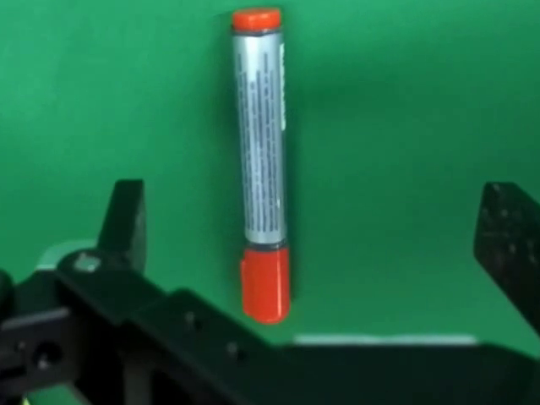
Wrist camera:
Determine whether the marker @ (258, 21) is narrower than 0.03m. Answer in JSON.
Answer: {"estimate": true}
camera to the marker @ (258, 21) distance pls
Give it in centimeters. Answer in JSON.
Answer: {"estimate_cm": 21.5}
